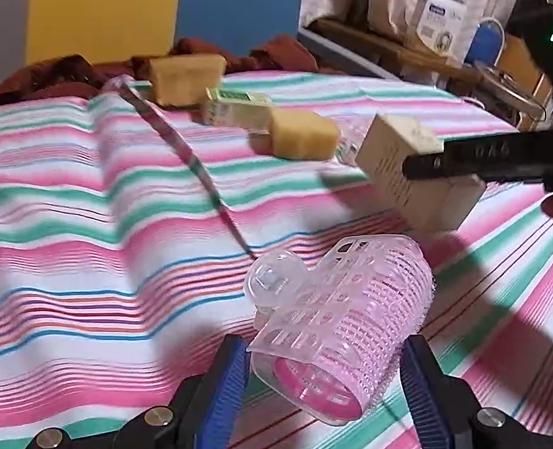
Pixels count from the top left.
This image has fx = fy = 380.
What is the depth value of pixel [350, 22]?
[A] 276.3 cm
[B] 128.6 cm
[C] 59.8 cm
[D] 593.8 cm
B
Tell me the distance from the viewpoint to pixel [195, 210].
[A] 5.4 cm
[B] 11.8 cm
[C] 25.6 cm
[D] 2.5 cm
C
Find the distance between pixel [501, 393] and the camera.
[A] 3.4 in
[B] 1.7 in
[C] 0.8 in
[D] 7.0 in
D
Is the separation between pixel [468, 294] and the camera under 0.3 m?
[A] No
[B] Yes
B
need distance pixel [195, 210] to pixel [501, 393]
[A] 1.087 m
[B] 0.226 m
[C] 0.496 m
B
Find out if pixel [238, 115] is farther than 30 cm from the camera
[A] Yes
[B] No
A
